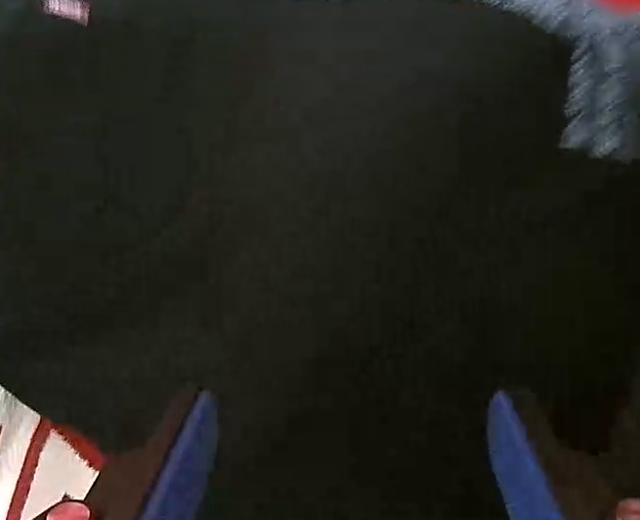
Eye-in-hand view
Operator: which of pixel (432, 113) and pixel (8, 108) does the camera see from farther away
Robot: pixel (8, 108)
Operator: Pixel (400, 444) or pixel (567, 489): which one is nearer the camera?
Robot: pixel (567, 489)
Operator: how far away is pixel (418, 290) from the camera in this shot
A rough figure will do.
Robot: approximately 15 cm
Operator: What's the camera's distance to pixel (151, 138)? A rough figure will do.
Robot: approximately 18 cm
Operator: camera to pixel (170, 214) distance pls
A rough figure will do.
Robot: approximately 17 cm
